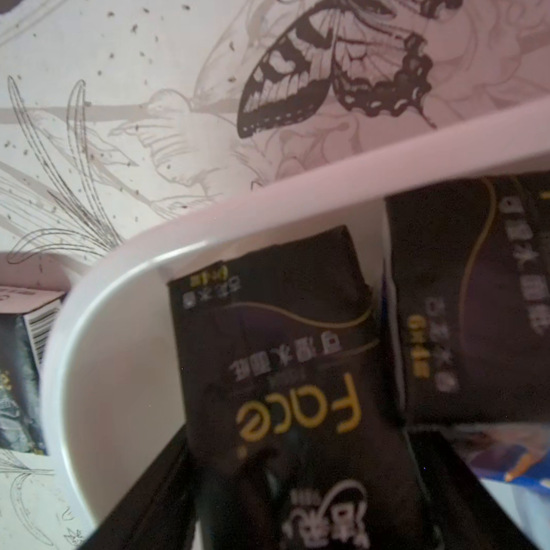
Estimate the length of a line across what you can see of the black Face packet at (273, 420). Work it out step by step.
Physical span ≈ 4.3 cm
Endpoints: (188, 443), (386, 390)
Span in pixels = √((386 − 188)² + (443 − 390)²) = 205 px
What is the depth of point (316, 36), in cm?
10.4
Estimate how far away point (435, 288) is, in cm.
6.5
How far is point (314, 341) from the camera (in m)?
0.073
